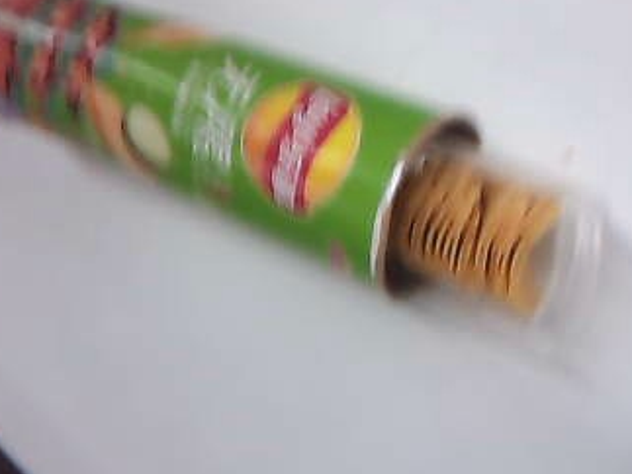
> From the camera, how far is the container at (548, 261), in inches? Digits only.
11.5
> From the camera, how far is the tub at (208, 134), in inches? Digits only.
12.8
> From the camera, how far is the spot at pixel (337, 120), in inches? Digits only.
11.9
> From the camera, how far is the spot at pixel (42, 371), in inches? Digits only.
16.6
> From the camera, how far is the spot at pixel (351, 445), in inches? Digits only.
13.7
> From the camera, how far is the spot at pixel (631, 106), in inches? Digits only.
13.1
